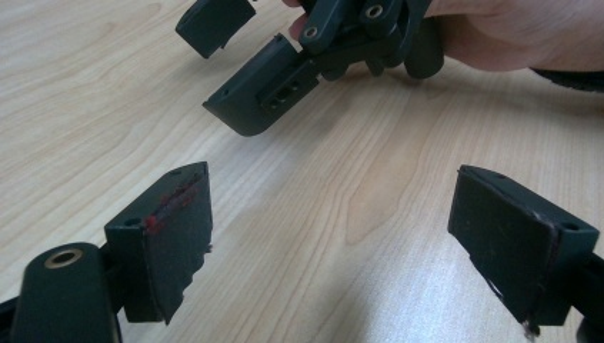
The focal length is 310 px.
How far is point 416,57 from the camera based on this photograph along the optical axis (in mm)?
189

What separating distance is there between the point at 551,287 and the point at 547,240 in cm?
1.1

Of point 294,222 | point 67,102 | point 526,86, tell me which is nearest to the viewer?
point 294,222

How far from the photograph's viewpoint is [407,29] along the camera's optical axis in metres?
0.106

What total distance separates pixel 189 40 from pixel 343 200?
0.125 m

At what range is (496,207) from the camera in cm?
8.0

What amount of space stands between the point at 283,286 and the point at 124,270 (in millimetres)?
75

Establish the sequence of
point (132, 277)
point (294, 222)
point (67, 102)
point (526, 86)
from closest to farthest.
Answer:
1. point (132, 277)
2. point (294, 222)
3. point (67, 102)
4. point (526, 86)

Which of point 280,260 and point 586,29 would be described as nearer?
point 280,260

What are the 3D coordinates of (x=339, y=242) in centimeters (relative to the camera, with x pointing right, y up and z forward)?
(1.7, -3.3, 14.3)

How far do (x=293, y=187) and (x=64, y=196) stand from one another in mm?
106

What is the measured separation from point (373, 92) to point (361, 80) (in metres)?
0.013

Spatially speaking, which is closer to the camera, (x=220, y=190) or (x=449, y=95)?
(x=220, y=190)

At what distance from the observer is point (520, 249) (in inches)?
2.85

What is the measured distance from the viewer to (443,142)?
0.192 m

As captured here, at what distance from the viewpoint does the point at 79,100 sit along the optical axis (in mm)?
178

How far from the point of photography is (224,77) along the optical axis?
0.205 metres

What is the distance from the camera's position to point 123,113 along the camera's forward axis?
0.176 m

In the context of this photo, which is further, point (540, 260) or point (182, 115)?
point (182, 115)

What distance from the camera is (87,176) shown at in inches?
5.86

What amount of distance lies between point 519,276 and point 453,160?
121 mm

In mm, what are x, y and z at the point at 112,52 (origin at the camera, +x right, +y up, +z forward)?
(-128, 81, 208)

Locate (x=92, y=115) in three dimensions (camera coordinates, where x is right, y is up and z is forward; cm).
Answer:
(-11.7, 3.2, 17.3)
